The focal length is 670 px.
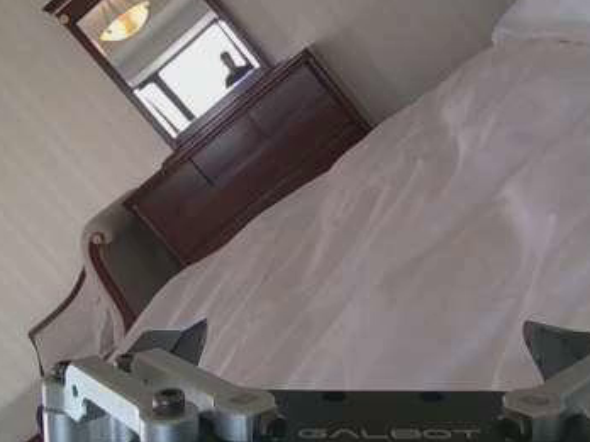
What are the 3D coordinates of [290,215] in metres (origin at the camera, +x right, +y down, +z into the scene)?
(-0.007, -0.011, 1.378)

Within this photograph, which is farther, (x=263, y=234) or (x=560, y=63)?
(x=263, y=234)

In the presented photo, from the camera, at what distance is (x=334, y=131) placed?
10.019ft

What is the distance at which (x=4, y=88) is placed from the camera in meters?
3.621

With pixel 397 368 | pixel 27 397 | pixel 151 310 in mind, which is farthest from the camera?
pixel 27 397

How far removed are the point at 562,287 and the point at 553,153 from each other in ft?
0.725

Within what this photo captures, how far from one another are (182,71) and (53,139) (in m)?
0.821

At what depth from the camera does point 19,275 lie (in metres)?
3.930

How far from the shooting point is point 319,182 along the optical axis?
150.5 centimetres

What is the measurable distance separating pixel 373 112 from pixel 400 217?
2.719 metres

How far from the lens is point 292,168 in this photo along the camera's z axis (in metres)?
3.118

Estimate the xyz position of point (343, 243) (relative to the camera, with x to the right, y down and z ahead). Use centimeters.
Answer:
(7.1, 3.1, 96.1)

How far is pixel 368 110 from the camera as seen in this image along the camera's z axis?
3.500 metres

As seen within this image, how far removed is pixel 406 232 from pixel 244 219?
2443 millimetres

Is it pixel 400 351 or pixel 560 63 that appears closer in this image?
pixel 400 351

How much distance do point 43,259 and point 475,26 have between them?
2.725m

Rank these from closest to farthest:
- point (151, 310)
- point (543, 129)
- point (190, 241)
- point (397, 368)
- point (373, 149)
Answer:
point (397, 368), point (543, 129), point (373, 149), point (151, 310), point (190, 241)

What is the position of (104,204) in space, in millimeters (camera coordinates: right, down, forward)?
(-1058, -98, 3766)

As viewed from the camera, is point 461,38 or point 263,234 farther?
point 461,38

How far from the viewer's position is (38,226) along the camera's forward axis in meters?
3.835

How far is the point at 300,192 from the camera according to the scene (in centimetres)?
154.1

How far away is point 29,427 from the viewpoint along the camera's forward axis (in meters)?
3.278

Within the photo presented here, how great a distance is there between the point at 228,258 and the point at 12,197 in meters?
2.781
